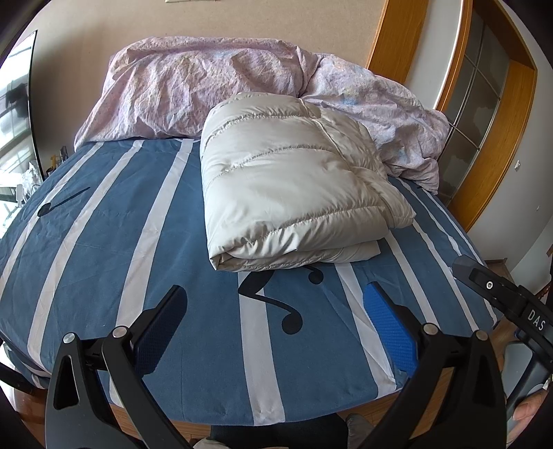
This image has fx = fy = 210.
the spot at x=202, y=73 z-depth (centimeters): 39.1
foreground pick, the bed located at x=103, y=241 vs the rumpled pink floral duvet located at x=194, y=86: bed
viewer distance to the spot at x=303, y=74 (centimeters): 47.2
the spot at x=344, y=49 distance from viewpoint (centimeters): 47.2
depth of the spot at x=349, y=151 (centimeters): 29.4
